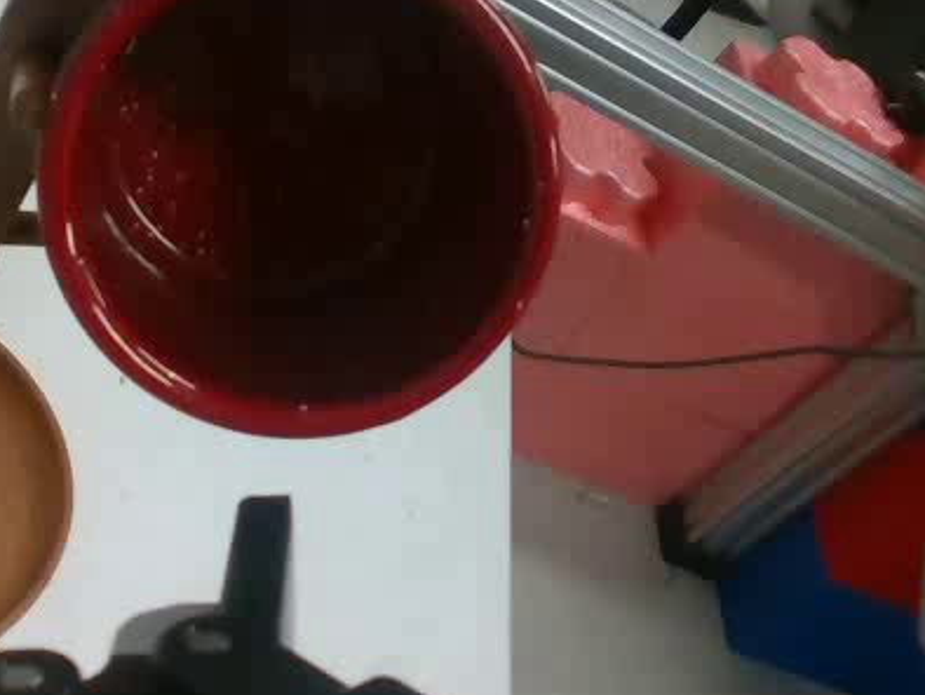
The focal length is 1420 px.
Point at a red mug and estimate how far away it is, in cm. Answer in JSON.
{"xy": [299, 144], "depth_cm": 35.2}
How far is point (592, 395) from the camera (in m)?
1.44
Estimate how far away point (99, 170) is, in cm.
32.8
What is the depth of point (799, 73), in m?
1.25
